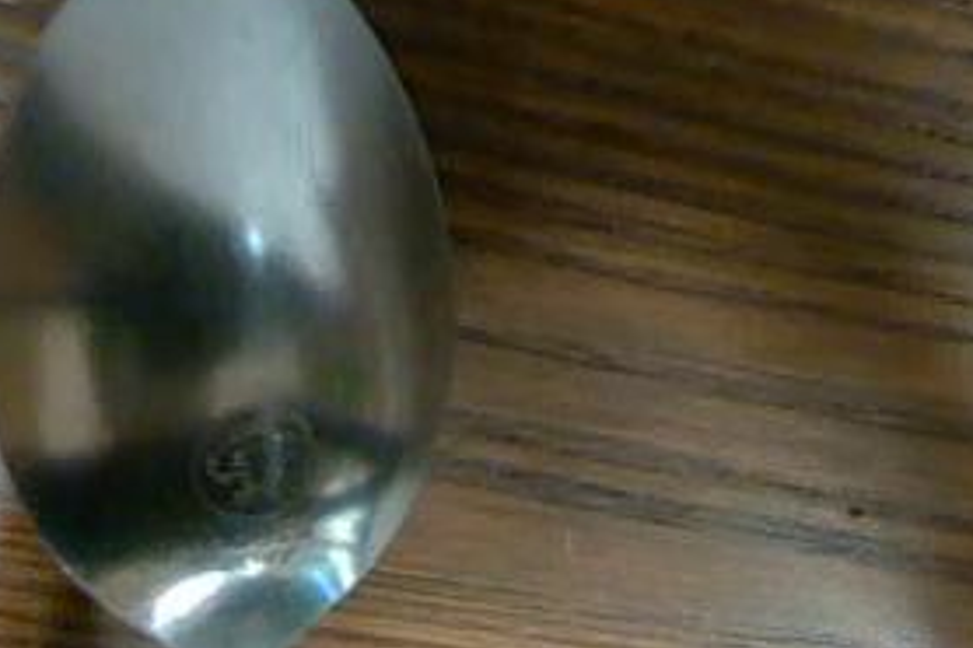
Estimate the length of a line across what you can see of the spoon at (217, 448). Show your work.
Real span ≈ 2.6 cm
Opposite edges: (1, 448), (428, 448)
Apparent span = 428 − 1 = 427 px
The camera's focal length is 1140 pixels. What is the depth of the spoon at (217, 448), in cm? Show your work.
Depth = focal length × real span / apparent span = 1140 × 2.6 / 427 = 6.9 cm
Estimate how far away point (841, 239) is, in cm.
7.6
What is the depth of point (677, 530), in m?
0.087
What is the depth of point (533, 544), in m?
0.088
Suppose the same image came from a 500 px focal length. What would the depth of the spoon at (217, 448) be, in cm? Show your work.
Depth = focal length × real span / apparent span = 500 × 2.6 / 427 = 3.0 cm
